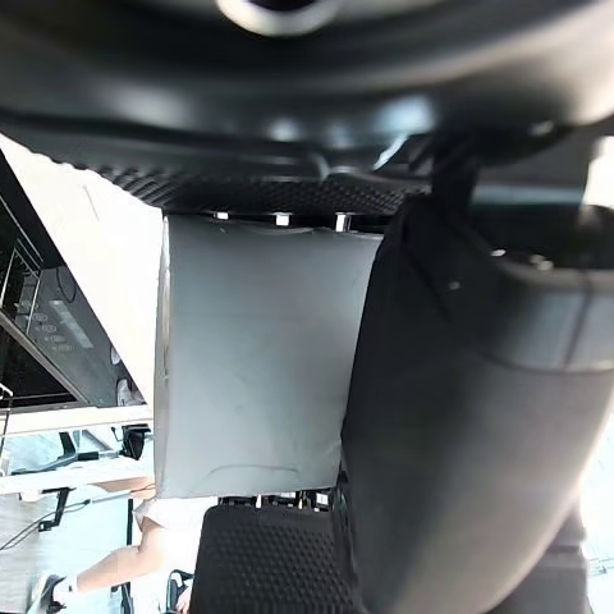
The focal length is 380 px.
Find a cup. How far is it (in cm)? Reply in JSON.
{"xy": [252, 357], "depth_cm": 8.0}
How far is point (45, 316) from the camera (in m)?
0.428
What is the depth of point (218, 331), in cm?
7.8
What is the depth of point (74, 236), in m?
0.278
